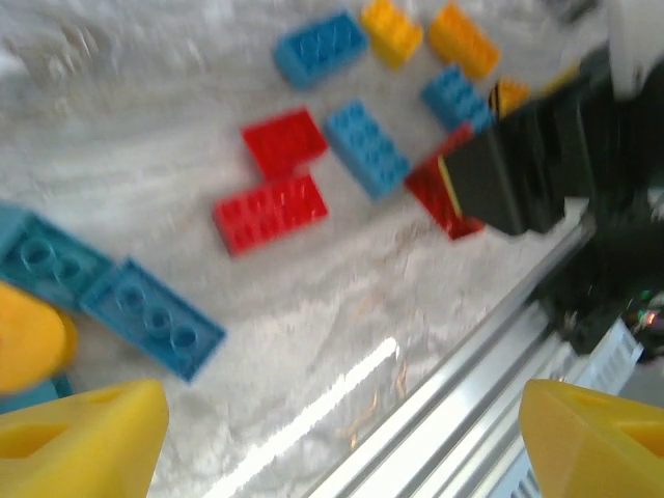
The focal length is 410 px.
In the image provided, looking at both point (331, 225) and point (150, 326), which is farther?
point (331, 225)

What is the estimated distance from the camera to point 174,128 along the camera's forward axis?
24.6 centimetres

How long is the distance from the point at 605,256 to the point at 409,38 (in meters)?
0.25

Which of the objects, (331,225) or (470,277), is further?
(470,277)

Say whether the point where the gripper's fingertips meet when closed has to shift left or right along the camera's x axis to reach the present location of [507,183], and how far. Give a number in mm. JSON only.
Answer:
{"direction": "right", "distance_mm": 78}

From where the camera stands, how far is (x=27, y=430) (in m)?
0.07

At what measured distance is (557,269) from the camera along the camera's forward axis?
344 millimetres

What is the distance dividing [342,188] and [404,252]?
0.208 feet

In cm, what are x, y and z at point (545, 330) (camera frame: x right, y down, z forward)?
(17.1, 6.6, 33.2)

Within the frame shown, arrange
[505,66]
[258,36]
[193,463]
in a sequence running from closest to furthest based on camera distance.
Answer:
[193,463]
[258,36]
[505,66]

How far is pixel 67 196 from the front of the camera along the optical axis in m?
0.21

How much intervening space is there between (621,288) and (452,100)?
220mm

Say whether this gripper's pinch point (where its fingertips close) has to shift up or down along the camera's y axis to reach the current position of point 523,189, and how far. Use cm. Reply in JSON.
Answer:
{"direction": "up", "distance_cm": 6.3}

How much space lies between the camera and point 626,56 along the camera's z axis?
0.520 feet

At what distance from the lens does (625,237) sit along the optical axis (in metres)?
0.34

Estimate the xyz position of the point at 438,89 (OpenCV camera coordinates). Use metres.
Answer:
(0.079, -0.125, 0.318)

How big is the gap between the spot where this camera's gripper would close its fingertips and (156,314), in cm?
14.1

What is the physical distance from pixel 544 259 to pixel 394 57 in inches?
8.26

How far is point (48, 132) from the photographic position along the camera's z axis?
0.22 m

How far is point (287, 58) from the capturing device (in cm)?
26.9

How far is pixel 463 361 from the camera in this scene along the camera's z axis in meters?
0.29

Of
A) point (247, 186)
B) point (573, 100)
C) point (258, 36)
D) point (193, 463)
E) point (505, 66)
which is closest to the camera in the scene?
point (573, 100)

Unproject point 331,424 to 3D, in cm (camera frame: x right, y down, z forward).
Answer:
(-0.3, 10.6, 24.5)

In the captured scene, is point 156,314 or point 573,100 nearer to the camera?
point 573,100

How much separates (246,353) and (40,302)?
0.339 feet

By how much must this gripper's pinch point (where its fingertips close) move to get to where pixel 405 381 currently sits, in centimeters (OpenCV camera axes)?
(4.4, 5.3, 17.8)

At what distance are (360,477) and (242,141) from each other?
221mm
